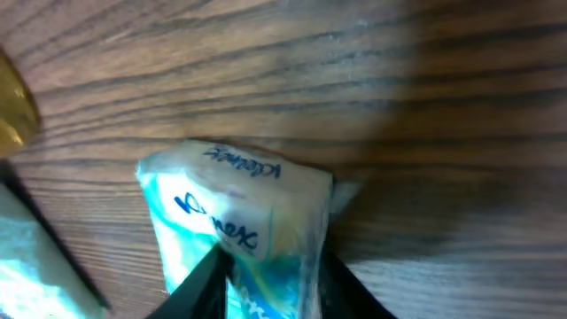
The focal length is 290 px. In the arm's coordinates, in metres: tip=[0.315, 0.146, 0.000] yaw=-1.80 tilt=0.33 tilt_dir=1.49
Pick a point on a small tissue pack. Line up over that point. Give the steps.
Small tissue pack: pixel (239, 213)
Where the gripper would land: (280, 263)
Offset right in the image ~ -0.011 m
Offset up in the image ~ 0.023 m
Image right, in the arm's axes = (cos(yaw), sin(yaw)) = (cos(-1.80), sin(-1.80)) = (-0.227, -0.974)
Image up, in the arm's axes = (-sin(yaw), cos(yaw)) = (0.974, -0.227)
Move = offset right * image right + offset up * image up = -0.011 * (-0.227, -0.974) + 0.023 * (0.974, -0.227) = (0.025, 0.005) m
Goal = tip + move = (0.315, 0.146) + (0.025, 0.005) = (0.340, 0.151) m
Length of the move = sqrt(0.025**2 + 0.005**2) = 0.025 m
Lined up before the move (within 0.02 m)? 0.025 >= 0.02, so no
